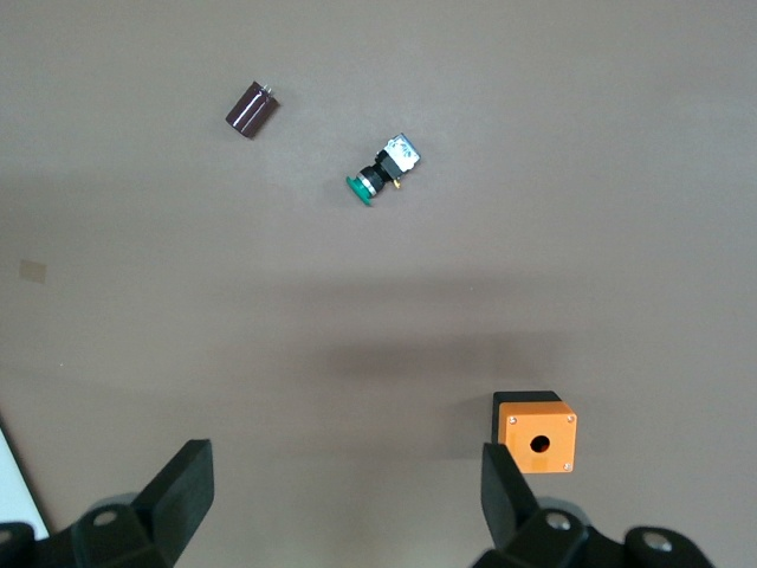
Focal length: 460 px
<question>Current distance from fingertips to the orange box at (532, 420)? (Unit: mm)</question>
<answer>390</answer>
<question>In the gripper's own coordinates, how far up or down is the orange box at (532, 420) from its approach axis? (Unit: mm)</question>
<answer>down: 126</answer>
